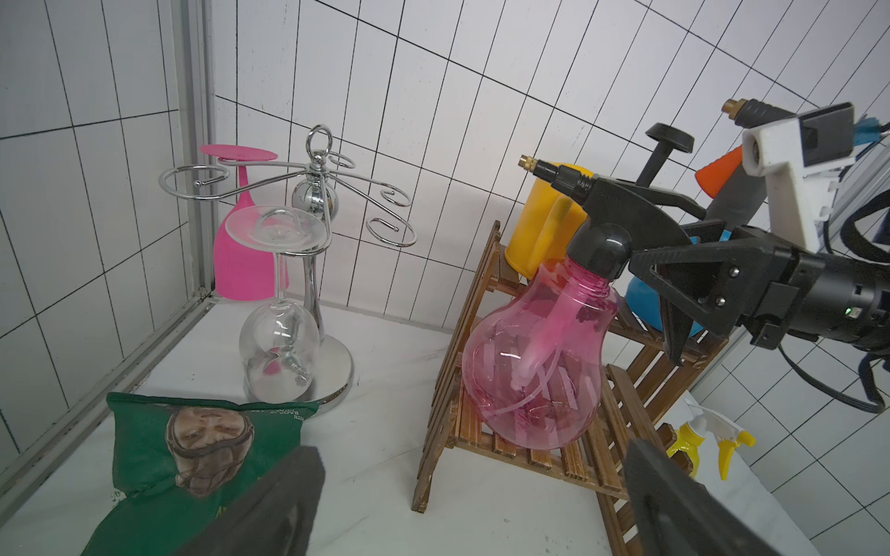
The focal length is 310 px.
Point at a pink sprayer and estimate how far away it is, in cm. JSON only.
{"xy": [533, 363], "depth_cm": 28.1}
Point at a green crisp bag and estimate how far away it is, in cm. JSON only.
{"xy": [193, 448], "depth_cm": 29.3}
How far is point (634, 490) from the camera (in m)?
0.087
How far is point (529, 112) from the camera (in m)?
0.489
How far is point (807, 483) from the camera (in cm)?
59.5
